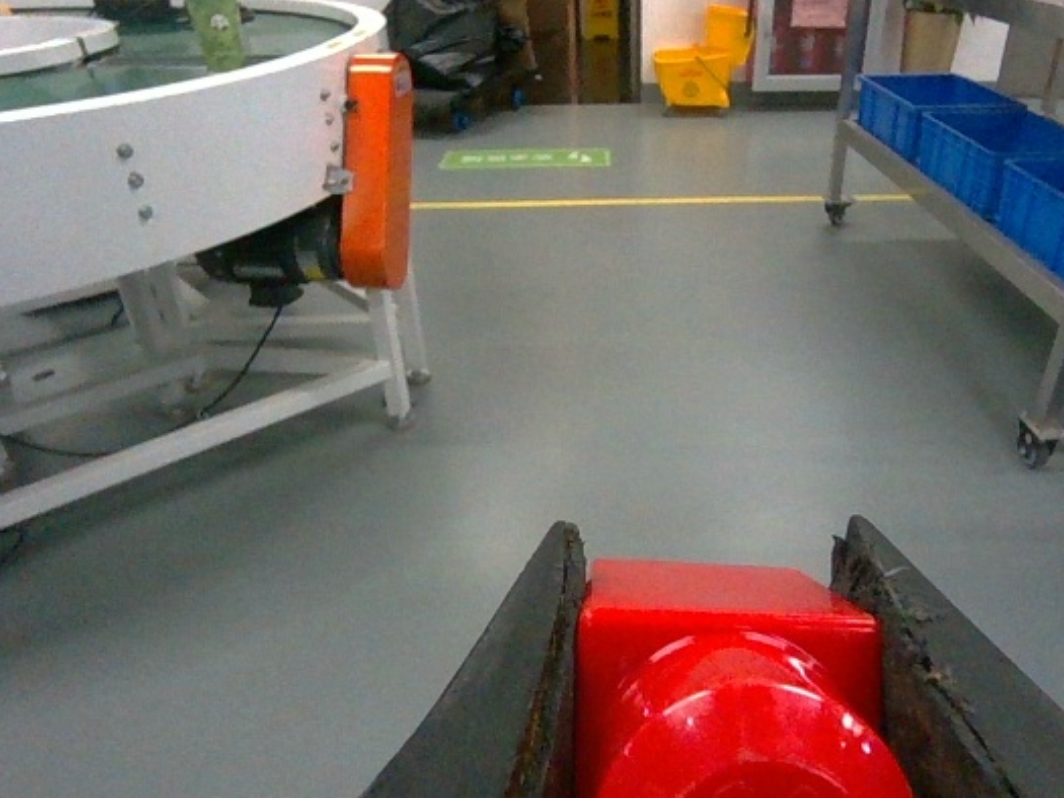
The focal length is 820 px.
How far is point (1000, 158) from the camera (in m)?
1.93
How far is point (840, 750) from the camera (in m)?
0.07
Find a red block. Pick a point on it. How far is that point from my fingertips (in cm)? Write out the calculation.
Where the fingertips would meet: at (706, 561), depth ≈ 10.1 cm
Red block: at (736, 709), depth ≈ 6.8 cm
Ahead = object depth − fingertip depth = 6.8 − 10.1 = -3.3 cm
Right of the fingertips ≈ 0.0 cm
Down from the fingertips ≈ 0.5 cm
Total distance = √(ahead² + right² + down²) = √((-3.3)² + 0.0² + 0.5²) = 3.3 cm
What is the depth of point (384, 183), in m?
1.52
